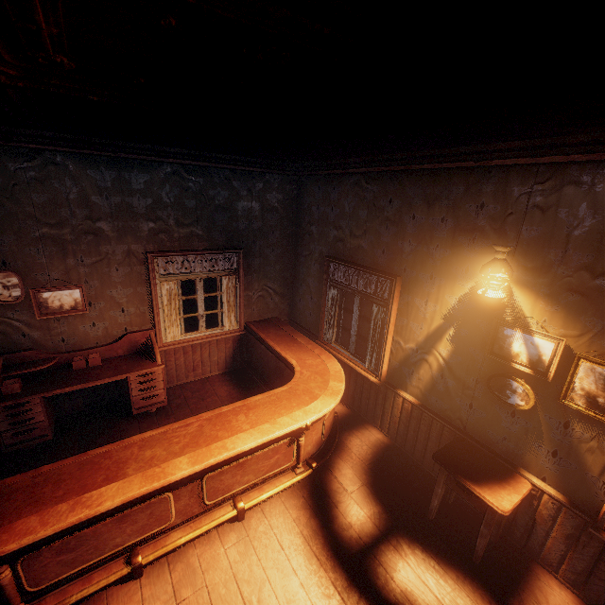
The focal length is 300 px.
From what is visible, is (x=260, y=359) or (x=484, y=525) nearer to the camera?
(x=484, y=525)

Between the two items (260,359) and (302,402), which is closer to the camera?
(302,402)

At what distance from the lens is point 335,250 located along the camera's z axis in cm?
509

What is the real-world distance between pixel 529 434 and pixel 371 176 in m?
3.54

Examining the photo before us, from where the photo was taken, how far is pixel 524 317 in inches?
114

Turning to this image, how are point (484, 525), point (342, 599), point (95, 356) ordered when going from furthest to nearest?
point (95, 356) → point (484, 525) → point (342, 599)

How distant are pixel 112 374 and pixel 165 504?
2234mm

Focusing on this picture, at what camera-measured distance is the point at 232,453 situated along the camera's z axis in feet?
9.70

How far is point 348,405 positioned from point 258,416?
228cm

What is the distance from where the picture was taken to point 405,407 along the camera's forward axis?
167 inches

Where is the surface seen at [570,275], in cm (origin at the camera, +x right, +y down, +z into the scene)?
(228, -23, 257)

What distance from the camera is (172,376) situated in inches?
215

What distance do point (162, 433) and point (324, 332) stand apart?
316 cm

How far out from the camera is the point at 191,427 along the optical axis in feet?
10.7

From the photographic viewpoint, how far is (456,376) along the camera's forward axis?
11.7ft

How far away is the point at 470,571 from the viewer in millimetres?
2971

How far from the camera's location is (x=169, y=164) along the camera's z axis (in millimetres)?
4488

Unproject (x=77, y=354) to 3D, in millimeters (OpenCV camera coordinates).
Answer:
(-3320, 762, 4473)

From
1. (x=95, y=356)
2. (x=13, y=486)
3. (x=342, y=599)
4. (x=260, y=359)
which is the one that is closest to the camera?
(x=13, y=486)

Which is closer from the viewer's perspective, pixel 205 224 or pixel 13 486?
pixel 13 486

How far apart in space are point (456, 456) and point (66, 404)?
17.9 feet

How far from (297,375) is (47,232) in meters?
3.82

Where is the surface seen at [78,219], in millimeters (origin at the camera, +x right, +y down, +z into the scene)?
(-3026, -1119, 4094)
